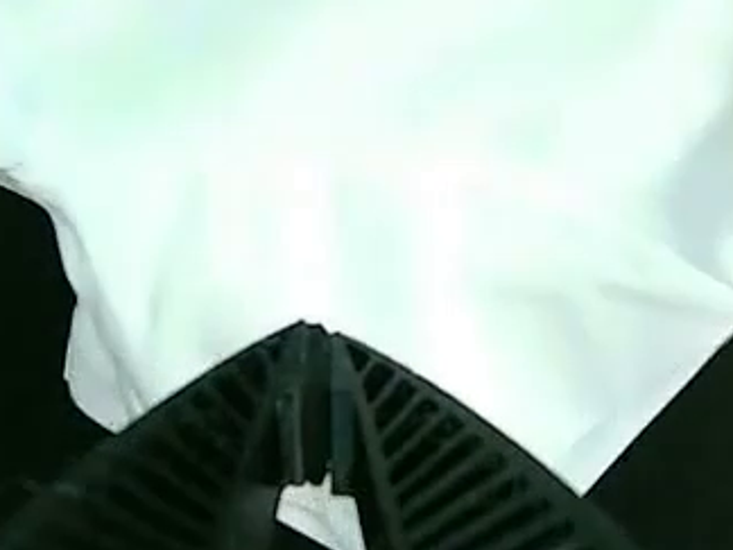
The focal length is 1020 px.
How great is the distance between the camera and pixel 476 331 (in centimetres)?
20.8

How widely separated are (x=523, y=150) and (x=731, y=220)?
0.043 metres

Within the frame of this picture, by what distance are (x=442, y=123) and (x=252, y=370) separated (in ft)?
0.289

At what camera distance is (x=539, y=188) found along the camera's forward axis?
200 millimetres

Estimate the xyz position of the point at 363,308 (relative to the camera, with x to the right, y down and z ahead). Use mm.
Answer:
(-1, 7, 207)

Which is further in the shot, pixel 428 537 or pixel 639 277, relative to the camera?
pixel 639 277

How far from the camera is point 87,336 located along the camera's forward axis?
213 mm

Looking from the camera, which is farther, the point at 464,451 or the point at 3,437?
the point at 3,437

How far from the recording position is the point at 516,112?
0.196m

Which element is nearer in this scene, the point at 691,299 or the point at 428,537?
the point at 428,537

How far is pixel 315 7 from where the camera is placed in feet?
0.631

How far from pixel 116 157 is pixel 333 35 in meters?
0.050

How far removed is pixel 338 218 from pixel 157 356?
4.6 centimetres

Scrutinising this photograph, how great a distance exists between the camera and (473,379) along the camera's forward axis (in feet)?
0.693

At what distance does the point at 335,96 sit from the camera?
0.197 m

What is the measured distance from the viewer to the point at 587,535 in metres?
0.094

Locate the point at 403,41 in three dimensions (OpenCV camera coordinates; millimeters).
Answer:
(7, -45, 193)

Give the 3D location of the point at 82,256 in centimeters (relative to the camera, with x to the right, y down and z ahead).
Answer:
(-5.7, -0.4, 20.6)

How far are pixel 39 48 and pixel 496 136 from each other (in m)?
0.091

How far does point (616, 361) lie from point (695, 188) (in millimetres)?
39

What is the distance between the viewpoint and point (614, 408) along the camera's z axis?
21.4 cm
